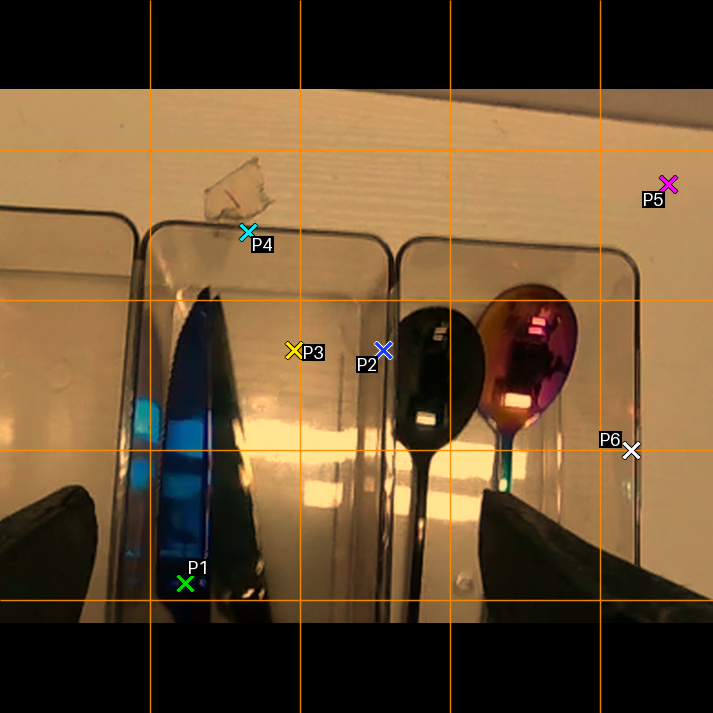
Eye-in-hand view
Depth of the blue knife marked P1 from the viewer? It's about 9.8 inches away.
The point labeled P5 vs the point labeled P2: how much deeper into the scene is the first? Around 2.4 inches deeper.
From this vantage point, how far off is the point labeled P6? Maybe 11.2 inches.
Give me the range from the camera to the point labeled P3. Close to 10.9 inches.
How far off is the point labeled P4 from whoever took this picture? I'd say 8.9 inches.
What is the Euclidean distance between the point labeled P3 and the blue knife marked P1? About 3.8 inches apart.
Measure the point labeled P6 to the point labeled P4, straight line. Looks like 6.7 inches.
